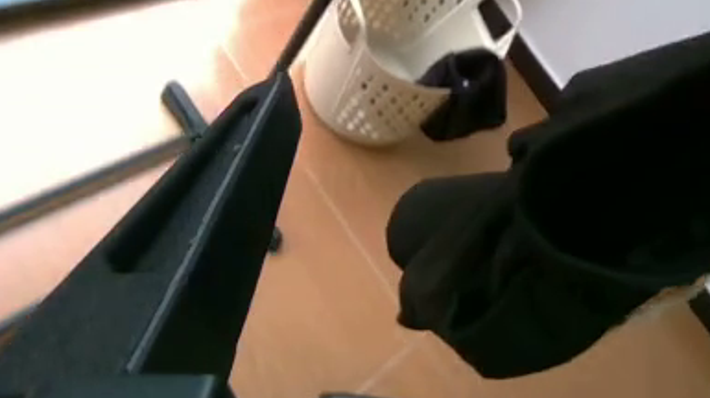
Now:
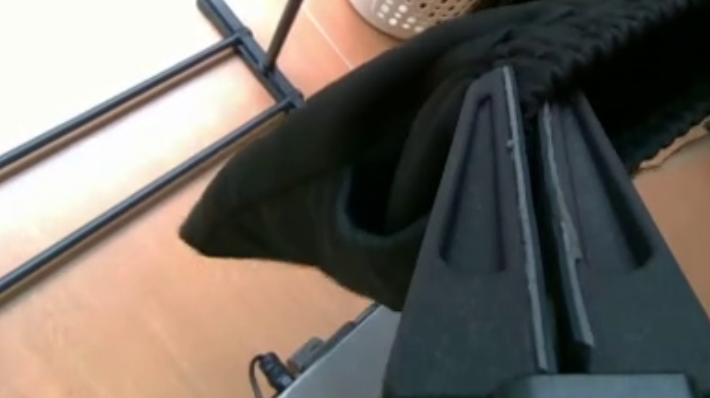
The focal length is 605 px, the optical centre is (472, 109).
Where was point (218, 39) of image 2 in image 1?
[177, 132]
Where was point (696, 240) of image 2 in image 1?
[632, 356]
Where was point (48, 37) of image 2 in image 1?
[8, 120]
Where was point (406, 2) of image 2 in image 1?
[365, 110]
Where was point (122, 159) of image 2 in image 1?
[64, 246]
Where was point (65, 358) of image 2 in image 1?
out of view
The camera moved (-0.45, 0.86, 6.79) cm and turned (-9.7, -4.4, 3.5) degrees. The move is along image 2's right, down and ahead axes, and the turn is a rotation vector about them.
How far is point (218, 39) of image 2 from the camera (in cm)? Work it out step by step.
Match in image 1: (177, 132)
Lens distortion: small
Without the rotation = (177, 132) rotated by (9.7, 4.4, -3.5) degrees = (230, 46)
Shift in x = 230 - 218 = 12 px
Pixels from centre = 230 - 472 = -242 px
Depth = (focal length × move right - pixels from centre × move ahead) / shift = (605 × (-0.45) - (-242) × 6.79) / 12 = (-272.25 - (-1643.18)) / 12 = 1370.93 / 12 = 114.2 cm
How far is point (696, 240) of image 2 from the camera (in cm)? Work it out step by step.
Match in image 1: (632, 356)
Lens distortion: small
Without the rotation = (632, 356) rotated by (9.7, 4.4, -3.5) degrees = (685, 236)
Shift in x = 685 - 696 = -11 px
Pixels from centre = 685 - 472 = 213 px
Depth = (focal length × move right - pixels from centre × move ahead) / shift = (605 × (-0.45) - 213 × 6.79) / (-11) = (-272.25 - 1446.27) / (-11) = -1718.52 / (-11) = 156.2 cm
